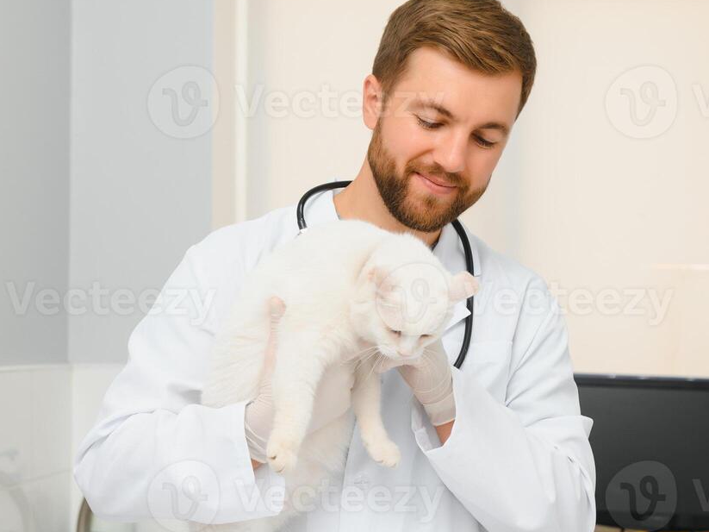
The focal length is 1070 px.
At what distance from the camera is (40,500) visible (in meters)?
2.70

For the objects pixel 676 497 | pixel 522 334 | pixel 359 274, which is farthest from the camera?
pixel 676 497

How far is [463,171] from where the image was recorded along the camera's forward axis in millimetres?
1564

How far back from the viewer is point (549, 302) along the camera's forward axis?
1.77 metres

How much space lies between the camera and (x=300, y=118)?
3251 millimetres

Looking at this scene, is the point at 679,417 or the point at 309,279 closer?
the point at 309,279

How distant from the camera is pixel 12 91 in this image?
2.63 meters

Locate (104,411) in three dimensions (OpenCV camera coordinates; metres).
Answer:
(-0.38, 0.22, 1.60)

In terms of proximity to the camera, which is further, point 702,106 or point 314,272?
point 702,106

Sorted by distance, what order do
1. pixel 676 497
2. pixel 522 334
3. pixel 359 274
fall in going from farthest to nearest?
pixel 676 497, pixel 522 334, pixel 359 274

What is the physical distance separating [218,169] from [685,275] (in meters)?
1.37

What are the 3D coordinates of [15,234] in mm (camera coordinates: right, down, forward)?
(-845, -81, 2616)

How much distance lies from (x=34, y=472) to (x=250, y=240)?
1.26m

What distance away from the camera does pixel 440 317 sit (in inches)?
50.6

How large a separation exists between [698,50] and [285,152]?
1.21m

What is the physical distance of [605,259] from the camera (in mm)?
3210

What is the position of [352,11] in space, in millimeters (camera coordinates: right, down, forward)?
(-9, -756, 3263)

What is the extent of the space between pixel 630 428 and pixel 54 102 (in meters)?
1.77

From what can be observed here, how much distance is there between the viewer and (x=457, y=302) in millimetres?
1331

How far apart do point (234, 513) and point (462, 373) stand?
0.36 m

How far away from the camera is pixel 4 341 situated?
253 centimetres

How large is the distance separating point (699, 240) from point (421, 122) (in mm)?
1856
